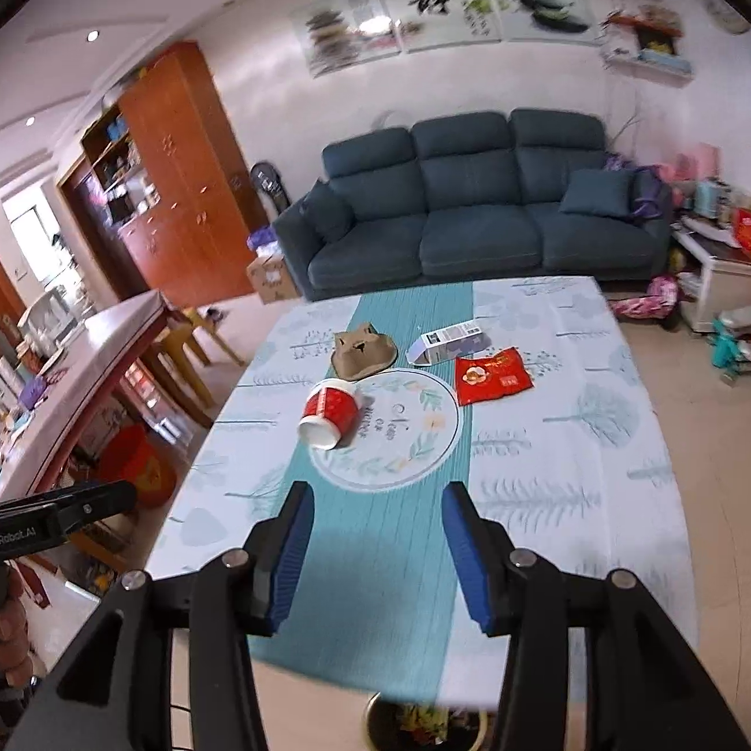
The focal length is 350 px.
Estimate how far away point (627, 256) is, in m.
1.214
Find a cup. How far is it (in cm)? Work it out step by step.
Location: (329, 415)
Edges: (317, 448), (342, 379)
Size in pixels = √((342 − 317)² + (448 − 379)²) = 73 px
True size ≈ 9.3 cm
Distance = focal length × true size ÷ size in pixels = 350 × 9.3 ÷ 73 = 44.6 cm
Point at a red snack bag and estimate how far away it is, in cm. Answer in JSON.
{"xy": [483, 379], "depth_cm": 44.3}
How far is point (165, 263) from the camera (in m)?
2.564
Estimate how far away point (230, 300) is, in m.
2.712
